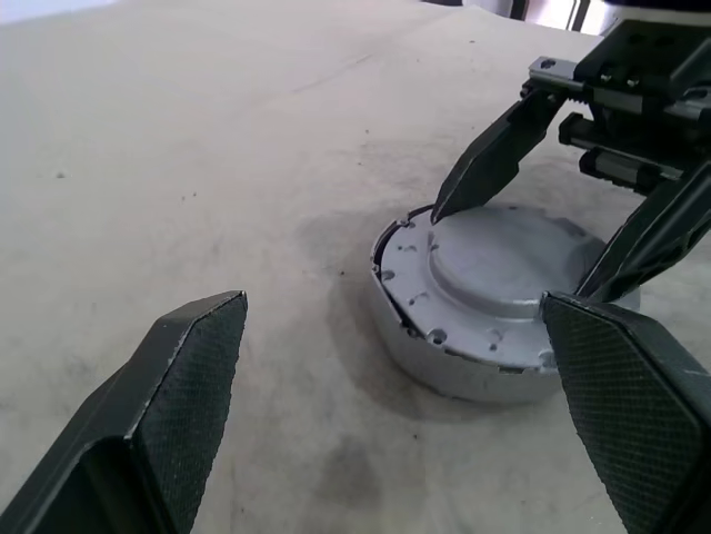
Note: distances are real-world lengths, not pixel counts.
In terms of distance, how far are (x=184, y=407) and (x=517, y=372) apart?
105 mm

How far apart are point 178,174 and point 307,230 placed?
96mm

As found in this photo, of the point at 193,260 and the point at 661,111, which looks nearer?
the point at 661,111

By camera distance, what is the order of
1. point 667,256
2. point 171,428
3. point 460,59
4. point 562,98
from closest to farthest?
1. point 171,428
2. point 667,256
3. point 562,98
4. point 460,59

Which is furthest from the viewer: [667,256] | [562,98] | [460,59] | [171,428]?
[460,59]

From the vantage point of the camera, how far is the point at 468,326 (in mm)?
148

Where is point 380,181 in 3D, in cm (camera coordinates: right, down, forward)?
(1.5, -5.3, 26.4)

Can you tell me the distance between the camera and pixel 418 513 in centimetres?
13.2

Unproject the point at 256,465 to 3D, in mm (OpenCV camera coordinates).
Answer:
(-32, 64, 141)

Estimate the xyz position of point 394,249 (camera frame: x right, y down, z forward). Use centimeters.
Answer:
(1.6, -0.8, 17.9)

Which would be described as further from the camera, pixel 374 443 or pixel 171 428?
pixel 374 443

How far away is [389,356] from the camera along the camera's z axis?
0.174m

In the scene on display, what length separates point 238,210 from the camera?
0.238 m

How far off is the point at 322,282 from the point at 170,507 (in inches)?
5.64

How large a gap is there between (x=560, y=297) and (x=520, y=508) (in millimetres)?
78

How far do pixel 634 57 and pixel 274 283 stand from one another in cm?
16.6

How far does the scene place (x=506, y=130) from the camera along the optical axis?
189 mm

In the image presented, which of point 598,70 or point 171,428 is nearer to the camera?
point 171,428

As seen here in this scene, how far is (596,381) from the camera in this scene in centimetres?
7.9

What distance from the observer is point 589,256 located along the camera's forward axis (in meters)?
0.165

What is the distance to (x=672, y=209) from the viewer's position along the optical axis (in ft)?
0.447

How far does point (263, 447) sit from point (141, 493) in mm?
92

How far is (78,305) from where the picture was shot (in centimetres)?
18.4
